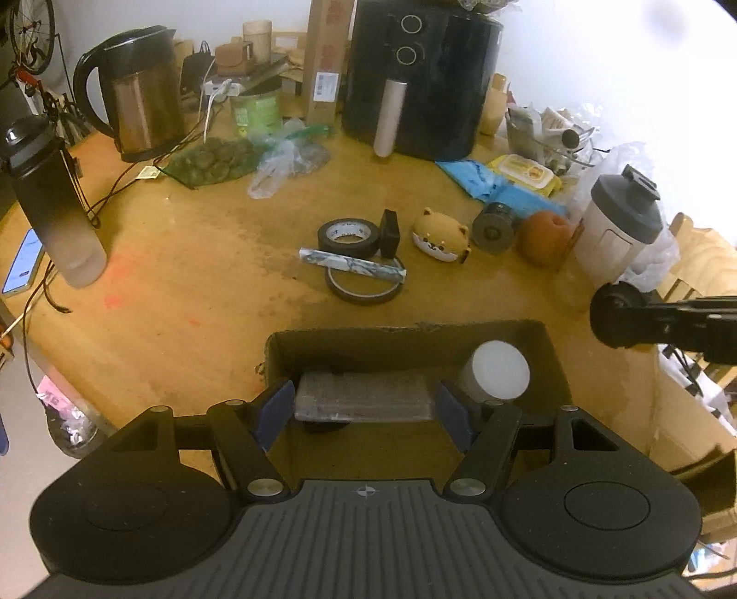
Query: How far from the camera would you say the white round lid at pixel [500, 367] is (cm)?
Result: 26 centimeters
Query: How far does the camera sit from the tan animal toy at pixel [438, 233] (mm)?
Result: 383 millimeters
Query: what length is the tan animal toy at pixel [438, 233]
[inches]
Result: 3 inches
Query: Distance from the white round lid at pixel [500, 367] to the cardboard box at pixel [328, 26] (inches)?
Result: 23 inches
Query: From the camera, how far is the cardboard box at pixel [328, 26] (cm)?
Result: 44 centimeters
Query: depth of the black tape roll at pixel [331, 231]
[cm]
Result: 40 centimeters
